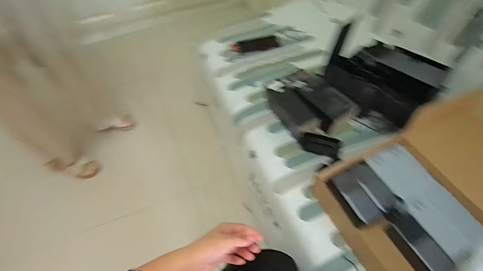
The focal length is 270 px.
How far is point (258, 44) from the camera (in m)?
1.04
